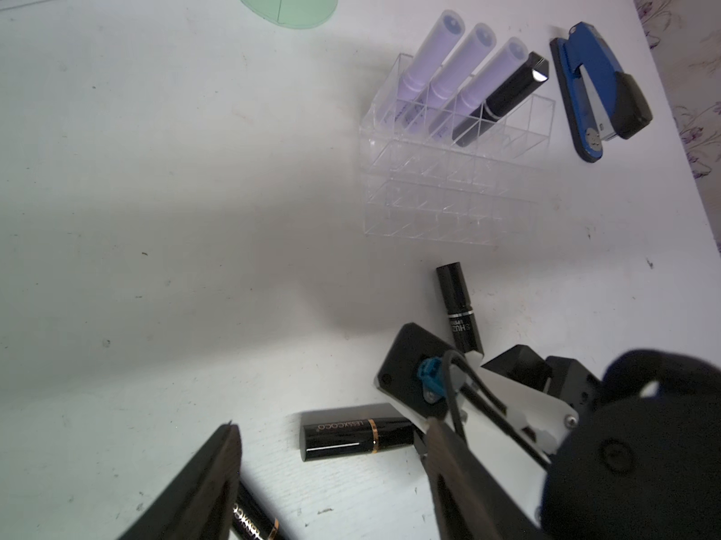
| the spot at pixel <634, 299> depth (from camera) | 15 in |
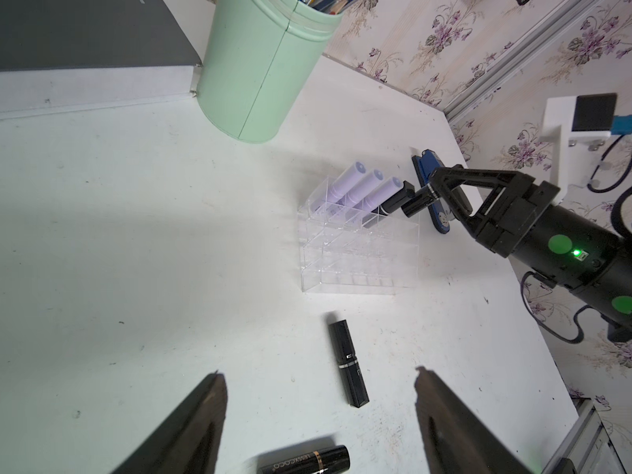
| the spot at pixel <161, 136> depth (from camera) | 11 in |
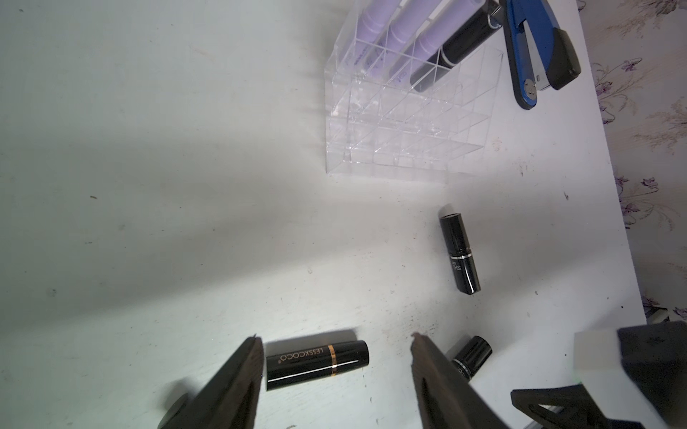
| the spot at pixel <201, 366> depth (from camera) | 6 in |
